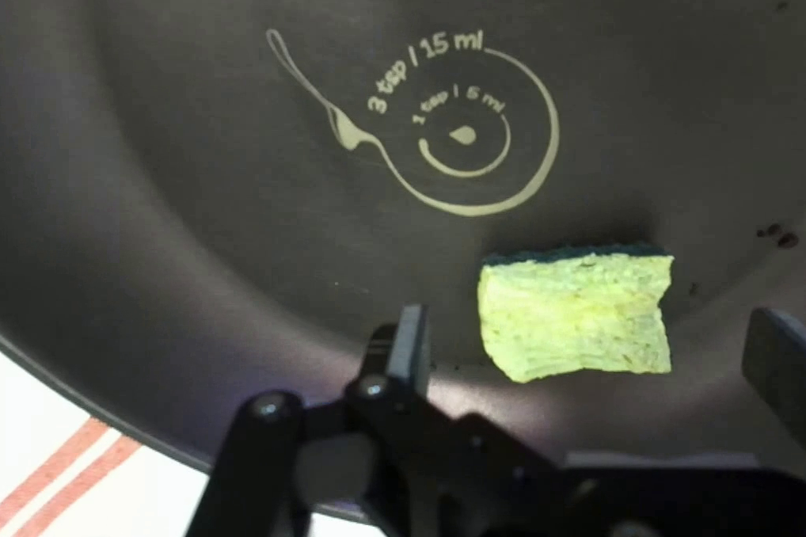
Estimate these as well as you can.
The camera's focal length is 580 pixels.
Query: How wide is the small sponge, for grasping purposes?
A. 3.9 cm
B. 5.9 cm
C. 2.7 cm
D. 1.8 cm
Result: B
Query: How far does the small sponge lie from the point of view of this shot?
A. 173.9 cm
B. 39.8 cm
C. 19.1 cm
D. 83.2 cm
Result: C
